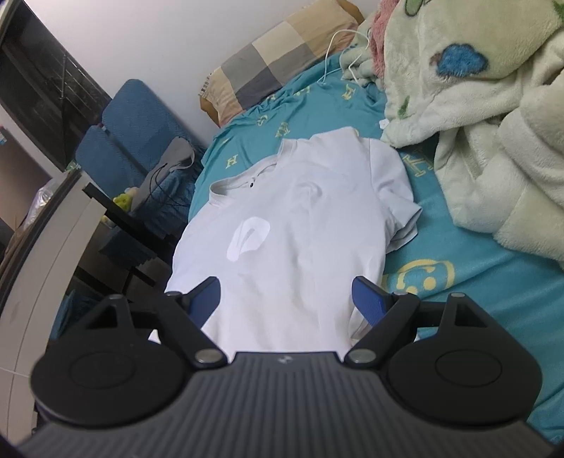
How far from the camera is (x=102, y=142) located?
47.81 inches

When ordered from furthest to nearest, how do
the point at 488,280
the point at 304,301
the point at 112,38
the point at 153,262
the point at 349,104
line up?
the point at 153,262 → the point at 112,38 → the point at 349,104 → the point at 304,301 → the point at 488,280

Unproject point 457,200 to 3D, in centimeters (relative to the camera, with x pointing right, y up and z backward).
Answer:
(19.0, 1.7, -24.8)

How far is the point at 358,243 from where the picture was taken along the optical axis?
27.6 cm

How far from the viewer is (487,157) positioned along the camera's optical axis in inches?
7.48

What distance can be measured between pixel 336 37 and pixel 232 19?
20.79 inches

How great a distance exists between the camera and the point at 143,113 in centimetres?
120.9

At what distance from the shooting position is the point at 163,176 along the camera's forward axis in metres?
1.090

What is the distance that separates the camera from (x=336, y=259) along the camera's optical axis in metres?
0.288

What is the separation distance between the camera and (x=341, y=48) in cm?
78.2

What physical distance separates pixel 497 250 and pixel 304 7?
4.023 feet

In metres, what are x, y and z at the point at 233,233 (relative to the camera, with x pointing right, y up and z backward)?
(-0.097, -0.032, -0.469)

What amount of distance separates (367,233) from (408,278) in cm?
6.6

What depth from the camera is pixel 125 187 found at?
137.2cm

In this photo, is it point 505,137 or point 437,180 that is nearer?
point 505,137

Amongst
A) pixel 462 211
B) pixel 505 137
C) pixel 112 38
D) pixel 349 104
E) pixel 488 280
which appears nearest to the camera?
pixel 505 137

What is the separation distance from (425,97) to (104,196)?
99.6 centimetres

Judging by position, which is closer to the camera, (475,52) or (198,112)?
(475,52)

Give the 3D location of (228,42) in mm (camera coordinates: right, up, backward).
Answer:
(-276, 825, -1027)

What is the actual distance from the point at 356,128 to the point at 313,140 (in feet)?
0.299

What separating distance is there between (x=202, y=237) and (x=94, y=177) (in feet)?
4.417

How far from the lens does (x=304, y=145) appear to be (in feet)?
1.603

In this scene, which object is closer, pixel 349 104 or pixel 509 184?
pixel 509 184
